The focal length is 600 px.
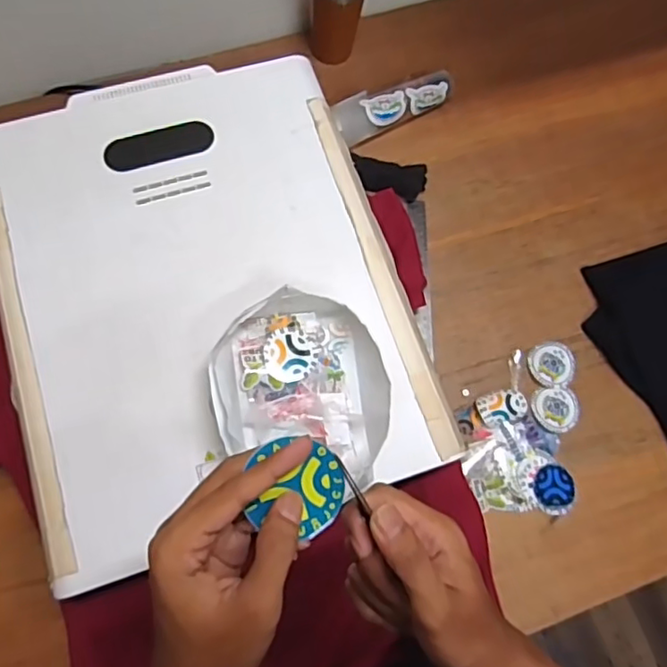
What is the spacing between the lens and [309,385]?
0.586 meters

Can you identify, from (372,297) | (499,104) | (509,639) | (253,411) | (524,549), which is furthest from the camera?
(499,104)

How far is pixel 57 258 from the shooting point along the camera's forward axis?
24.10 inches

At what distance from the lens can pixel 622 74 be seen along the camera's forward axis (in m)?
0.995

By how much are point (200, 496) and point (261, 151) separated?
1.466 feet

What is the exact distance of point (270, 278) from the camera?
0.625 m

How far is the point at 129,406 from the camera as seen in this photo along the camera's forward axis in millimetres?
579

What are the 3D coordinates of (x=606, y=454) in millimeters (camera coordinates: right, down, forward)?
(342, 151, 775)

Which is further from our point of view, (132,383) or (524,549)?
(524,549)

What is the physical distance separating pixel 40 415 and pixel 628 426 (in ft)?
2.277

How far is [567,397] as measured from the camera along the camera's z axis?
786mm

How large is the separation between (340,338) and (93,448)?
26.1 centimetres

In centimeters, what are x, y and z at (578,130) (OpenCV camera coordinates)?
(37.3, -30.9, 91.7)

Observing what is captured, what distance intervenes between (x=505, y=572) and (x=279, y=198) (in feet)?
1.665

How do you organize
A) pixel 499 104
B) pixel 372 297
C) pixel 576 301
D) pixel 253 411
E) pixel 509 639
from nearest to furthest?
1. pixel 509 639
2. pixel 253 411
3. pixel 372 297
4. pixel 576 301
5. pixel 499 104

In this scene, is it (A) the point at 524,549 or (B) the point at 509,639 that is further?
(A) the point at 524,549

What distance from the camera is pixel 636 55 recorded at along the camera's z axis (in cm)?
102.2

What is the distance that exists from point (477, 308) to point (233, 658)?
58.9 cm

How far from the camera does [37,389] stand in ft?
1.883

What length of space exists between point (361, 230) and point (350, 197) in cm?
4.3

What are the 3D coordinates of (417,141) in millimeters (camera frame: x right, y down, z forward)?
(128, -292, 905)

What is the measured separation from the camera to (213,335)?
59.8cm

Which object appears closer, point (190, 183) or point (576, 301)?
point (190, 183)
